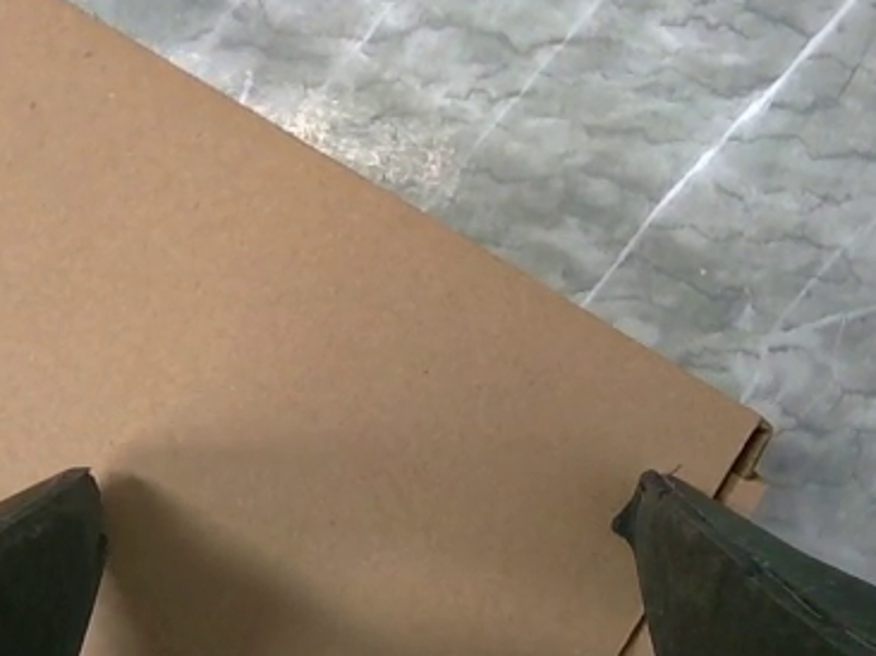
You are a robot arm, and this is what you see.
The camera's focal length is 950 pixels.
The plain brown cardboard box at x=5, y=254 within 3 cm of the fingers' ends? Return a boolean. False
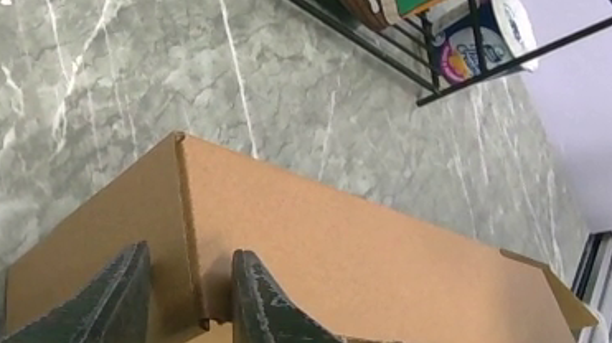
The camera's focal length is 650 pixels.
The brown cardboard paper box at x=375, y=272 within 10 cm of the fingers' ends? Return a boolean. True
